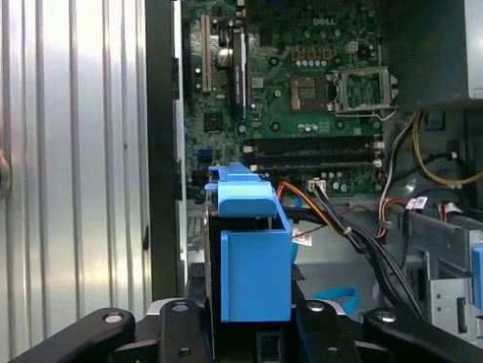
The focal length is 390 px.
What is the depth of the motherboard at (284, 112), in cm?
45.2
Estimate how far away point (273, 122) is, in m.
0.45
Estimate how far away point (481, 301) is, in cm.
29.6
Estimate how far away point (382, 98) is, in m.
0.44
